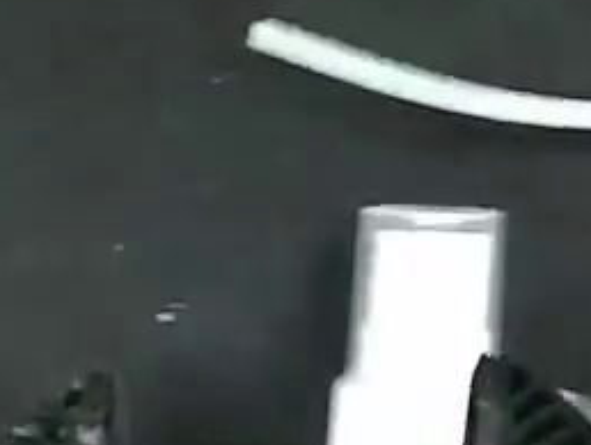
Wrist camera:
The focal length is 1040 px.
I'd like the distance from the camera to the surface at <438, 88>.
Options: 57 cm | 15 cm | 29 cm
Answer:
15 cm
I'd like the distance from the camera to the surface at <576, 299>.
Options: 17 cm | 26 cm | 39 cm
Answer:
17 cm
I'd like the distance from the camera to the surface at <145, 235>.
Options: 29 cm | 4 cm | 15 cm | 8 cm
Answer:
15 cm
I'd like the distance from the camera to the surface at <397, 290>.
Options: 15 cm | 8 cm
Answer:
15 cm
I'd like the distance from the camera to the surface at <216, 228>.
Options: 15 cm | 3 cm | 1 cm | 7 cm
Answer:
15 cm
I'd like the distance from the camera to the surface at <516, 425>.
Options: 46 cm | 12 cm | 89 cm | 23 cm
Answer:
12 cm
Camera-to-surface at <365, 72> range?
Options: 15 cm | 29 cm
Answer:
15 cm
